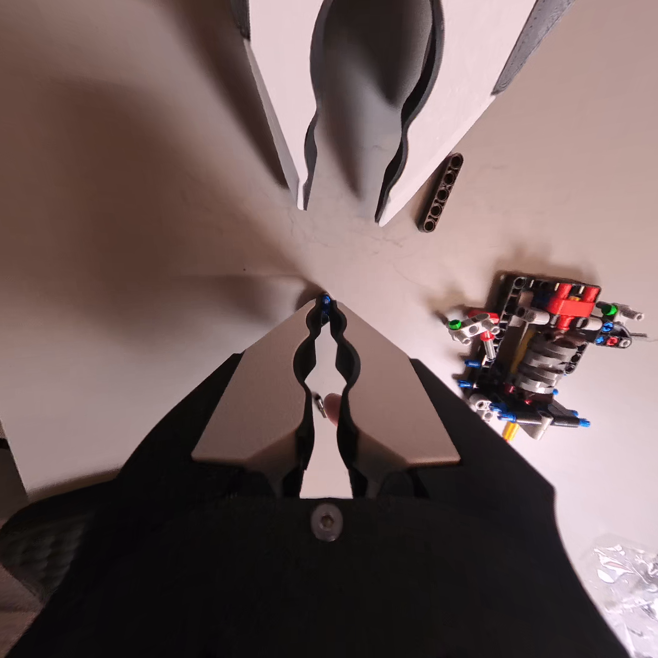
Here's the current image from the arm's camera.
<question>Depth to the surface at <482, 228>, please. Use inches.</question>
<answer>approx. 6.3in</answer>
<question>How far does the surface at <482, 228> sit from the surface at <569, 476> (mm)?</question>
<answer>approx. 226mm</answer>
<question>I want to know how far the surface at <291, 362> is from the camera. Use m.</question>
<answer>approx. 0.092m</answer>
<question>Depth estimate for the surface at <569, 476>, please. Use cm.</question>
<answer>approx. 23.1cm</answer>
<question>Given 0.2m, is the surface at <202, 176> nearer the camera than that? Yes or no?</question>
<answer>yes</answer>
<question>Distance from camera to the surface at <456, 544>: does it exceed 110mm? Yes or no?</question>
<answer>no</answer>
